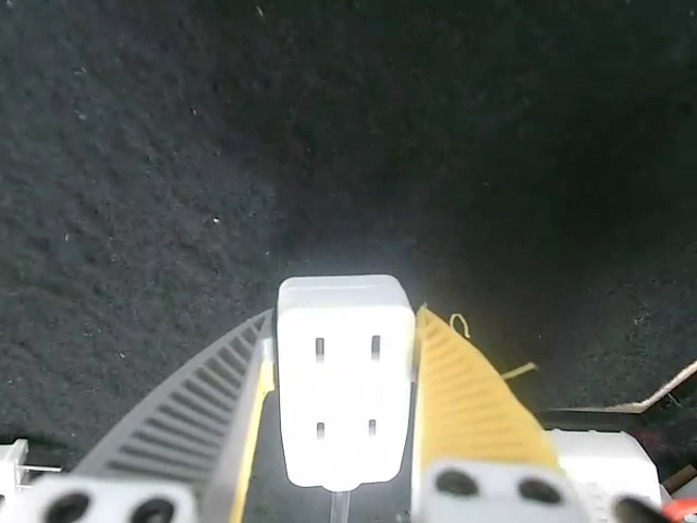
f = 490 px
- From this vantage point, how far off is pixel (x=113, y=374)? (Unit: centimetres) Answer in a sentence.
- In camera coordinates, pixel (x=113, y=374) has a depth of 18.5 centimetres.
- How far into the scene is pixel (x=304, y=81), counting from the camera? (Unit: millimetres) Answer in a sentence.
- From the lens, pixel (x=304, y=81) is about 144 millimetres away.
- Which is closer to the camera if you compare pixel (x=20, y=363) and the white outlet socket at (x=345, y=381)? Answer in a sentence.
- Of pixel (x=20, y=363) and the white outlet socket at (x=345, y=381), the lower depth value goes to the white outlet socket at (x=345, y=381).
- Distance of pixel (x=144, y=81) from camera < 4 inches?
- No
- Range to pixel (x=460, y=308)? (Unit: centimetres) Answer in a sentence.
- Pixel (x=460, y=308) is at a depth of 17.8 centimetres.
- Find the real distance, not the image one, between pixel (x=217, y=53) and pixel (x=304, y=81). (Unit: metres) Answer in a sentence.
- The straight-line distance between pixel (x=217, y=53) and pixel (x=304, y=81) is 0.025 metres.
